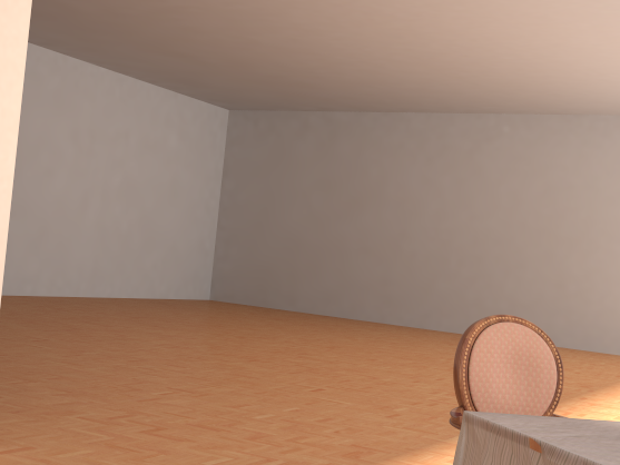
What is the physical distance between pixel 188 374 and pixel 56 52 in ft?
30.4

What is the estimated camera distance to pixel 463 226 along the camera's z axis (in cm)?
1821

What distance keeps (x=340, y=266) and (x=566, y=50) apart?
24.9ft

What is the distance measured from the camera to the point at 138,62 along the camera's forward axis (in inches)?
636

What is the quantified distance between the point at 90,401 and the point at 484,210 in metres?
12.7

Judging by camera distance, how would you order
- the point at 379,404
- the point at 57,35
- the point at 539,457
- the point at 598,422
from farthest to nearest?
the point at 57,35
the point at 379,404
the point at 598,422
the point at 539,457

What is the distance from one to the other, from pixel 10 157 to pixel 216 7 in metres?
7.80

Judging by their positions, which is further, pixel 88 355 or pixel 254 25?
pixel 254 25

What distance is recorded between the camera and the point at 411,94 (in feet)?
55.3

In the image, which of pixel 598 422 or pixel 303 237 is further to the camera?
pixel 303 237

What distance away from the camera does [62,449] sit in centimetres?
472

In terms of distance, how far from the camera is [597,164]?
17.2 meters

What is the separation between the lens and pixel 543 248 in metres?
17.6

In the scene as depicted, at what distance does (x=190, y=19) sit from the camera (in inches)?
503

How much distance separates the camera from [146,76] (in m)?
17.4

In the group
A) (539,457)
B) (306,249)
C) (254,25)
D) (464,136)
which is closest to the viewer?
(539,457)

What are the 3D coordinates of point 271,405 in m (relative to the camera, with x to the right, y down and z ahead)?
(-0.28, 1.22, 6.94)

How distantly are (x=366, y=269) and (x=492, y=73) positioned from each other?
5537 millimetres

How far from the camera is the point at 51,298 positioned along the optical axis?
15609 millimetres

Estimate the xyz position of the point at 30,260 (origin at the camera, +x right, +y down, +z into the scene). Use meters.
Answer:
(-4.51, 0.46, 15.64)

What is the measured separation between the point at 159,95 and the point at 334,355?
28.8 ft

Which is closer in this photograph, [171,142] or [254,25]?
[254,25]

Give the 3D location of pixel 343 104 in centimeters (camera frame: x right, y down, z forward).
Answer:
(61, -239, 1852)
